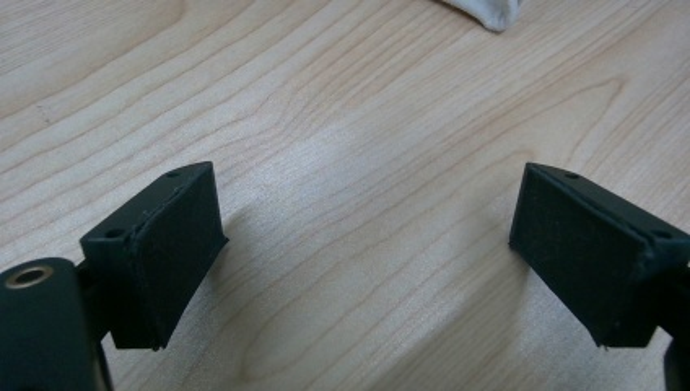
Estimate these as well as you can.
Operator: Which one is more distant from the lens: pixel (655, 93) or pixel (85, 219)? Use a full sentence.
Robot: Of pixel (655, 93) and pixel (85, 219), the one sitting further away is pixel (655, 93).
Operator: Checking: how far is pixel (200, 33) from my camera right now? (in centimetres) Use a full sentence.
Robot: From the look of it, pixel (200, 33) is 13.1 cm from the camera.
Operator: farther from camera: pixel (417, 349) than pixel (370, 92)?
Robot: No
Operator: Let me know the depth of pixel (59, 155). (in centimetres) Use a full sentence.
Robot: The distance between the camera and pixel (59, 155) comes out to 11.0 cm.
Operator: What distance is pixel (650, 88) from the camera at? (in centimetres) Tell me briefly.
Robot: Along the camera's viewing axis, pixel (650, 88) is 12.5 cm out.
Operator: how far between pixel (200, 33) and pixel (417, 349)
(in centimetres) Tell me briefly.
Robot: Pixel (200, 33) and pixel (417, 349) are 13.0 cm apart.
